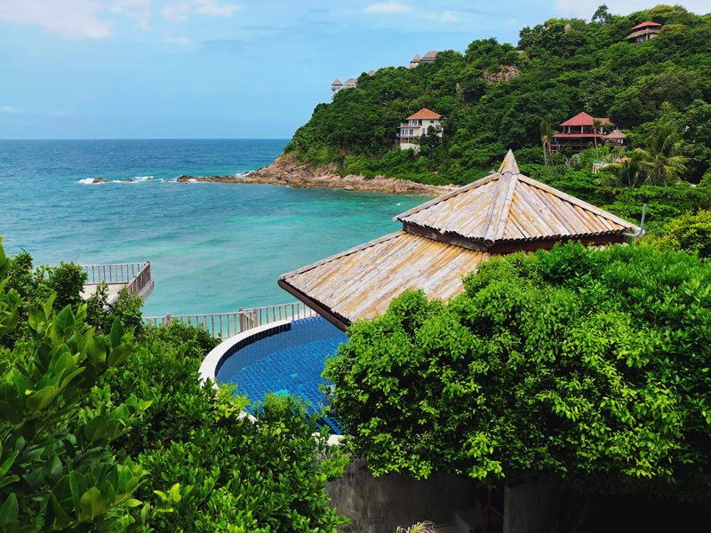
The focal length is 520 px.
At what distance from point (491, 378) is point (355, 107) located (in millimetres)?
75045

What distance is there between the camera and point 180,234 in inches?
1695

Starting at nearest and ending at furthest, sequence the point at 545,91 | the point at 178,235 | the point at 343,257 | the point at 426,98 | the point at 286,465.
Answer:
the point at 286,465 < the point at 343,257 < the point at 178,235 < the point at 545,91 < the point at 426,98

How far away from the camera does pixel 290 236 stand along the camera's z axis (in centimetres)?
4316

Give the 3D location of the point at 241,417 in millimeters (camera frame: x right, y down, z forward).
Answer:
(-1536, 2026, 7000)

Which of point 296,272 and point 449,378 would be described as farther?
point 296,272

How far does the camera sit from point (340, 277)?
31.1 ft

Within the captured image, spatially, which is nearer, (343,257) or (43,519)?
(43,519)

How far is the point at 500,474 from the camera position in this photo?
17.7ft

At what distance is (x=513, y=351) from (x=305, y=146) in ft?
248

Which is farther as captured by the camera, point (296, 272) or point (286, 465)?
point (296, 272)

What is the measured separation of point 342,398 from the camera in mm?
5965

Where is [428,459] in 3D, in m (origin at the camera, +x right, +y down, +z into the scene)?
(0.80, 2.10, 5.67)

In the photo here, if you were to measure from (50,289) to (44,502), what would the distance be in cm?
613

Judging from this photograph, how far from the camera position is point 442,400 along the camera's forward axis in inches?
219

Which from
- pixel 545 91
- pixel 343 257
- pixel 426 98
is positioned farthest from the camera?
pixel 426 98

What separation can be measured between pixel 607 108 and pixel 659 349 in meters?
63.5

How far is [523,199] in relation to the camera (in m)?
9.08

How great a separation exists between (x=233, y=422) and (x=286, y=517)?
3.83 ft

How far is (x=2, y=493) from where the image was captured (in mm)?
2275

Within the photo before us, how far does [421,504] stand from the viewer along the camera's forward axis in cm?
729

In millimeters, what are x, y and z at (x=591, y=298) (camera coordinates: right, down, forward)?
(2605, 358, 5746)

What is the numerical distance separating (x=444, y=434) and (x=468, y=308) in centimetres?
139
